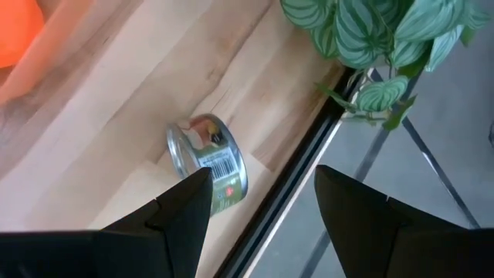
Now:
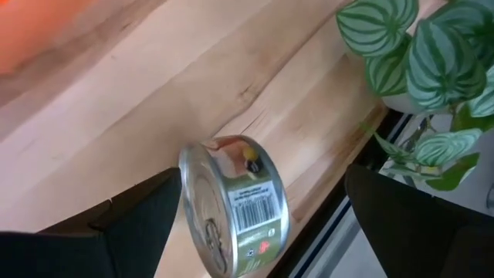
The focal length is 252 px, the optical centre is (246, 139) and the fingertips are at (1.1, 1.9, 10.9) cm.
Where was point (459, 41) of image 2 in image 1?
[372, 7]
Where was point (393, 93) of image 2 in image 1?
[336, 55]
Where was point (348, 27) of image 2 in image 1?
[289, 5]
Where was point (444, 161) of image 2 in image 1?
[388, 104]
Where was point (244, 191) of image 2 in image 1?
[210, 156]
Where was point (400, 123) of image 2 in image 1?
[353, 78]
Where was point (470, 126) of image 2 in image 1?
[397, 74]
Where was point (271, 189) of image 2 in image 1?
[229, 153]
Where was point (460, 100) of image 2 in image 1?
[385, 55]
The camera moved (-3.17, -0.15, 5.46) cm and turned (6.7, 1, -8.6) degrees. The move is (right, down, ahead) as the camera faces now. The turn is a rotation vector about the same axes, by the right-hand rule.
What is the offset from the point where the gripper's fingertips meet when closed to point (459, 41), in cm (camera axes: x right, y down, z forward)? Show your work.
In image 1: (372, 7)
Lens distortion: small
Without the rotation = (372, 7) rotated by (-6.7, -1, 8.6) degrees = (376, 62)
Disparity in x = 376 − 459 = -83 px
Pixels from centre = 376 − 246 = 130 px
Depth = (focal length × move right − pixels from centre × move ahead) / disparity = (252 × (-3.17) − 130 × 5.46) / (-83) = (-798.84 − 709.8) / (-83) = -1508.64 / (-83) = 18.2 cm
Right of the camera ≈ 15.7 cm
Down from the camera ≈ -7.2 cm
From the fingertips = (right, down, depth) − fingertips = (15.7, -7.2, 18.2) − (1.1, 1.9, 10.9) = (14.6, -9.1, 7.3) cm
Would closing now pinch that exact spot? no
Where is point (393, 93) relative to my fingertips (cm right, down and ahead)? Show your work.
In image 1: (336, 55)
Lens distortion: small
Without the rotation = (336, 55) rotated by (-6.7, -1, 8.6) degrees = (338, 100)
Disparity in x = 338 − 393 = -55 px
Pixels from centre = 338 − 246 = 92 px
Depth = (focal length × move right − pixels from centre × move ahead) / disparity = (252 × (-3.17) − 92 × 5.46) / (-55) = (-798.84 − 502.32) / (-55) = -1301.16 / (-55) = 23.7 cm
Right of the camera = (x − centre x) × depth / focal length = (393 − 246) × 23.7 / 252 = 13.8 cm
Down from the camera = (y − centre y) × depth / focal length = (93 − 139) × 23.7 / 252 = -4.3 cm
From the fingertips = (right, down, depth) − fingertips = (13.8, -4.3, 23.7) − (1.1, 1.9, 10.9) = (12.7, -6.2, 12.8) cm
Would closing now pinch that exact spot? no
